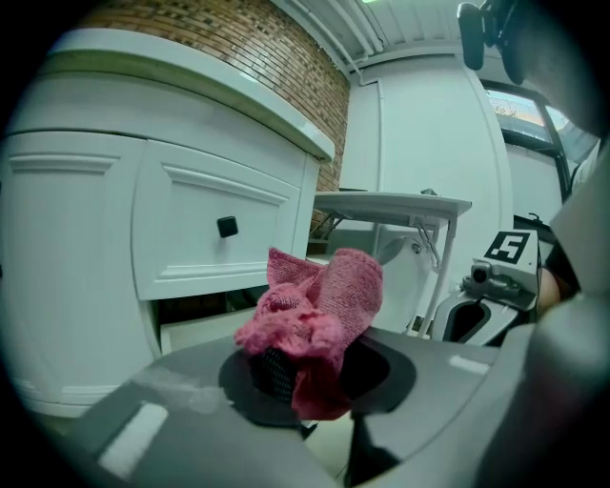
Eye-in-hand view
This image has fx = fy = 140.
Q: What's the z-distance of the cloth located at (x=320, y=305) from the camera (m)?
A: That's 0.071 metres.
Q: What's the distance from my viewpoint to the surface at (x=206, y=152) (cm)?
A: Its depth is about 17.0 centimetres.
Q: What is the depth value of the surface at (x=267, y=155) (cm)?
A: It's 24.5 centimetres away.
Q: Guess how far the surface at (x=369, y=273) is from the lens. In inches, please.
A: Close to 3.1 inches.
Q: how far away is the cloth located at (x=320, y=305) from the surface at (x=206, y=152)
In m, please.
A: The distance is about 0.257 metres.
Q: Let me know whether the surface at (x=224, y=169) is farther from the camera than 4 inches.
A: yes
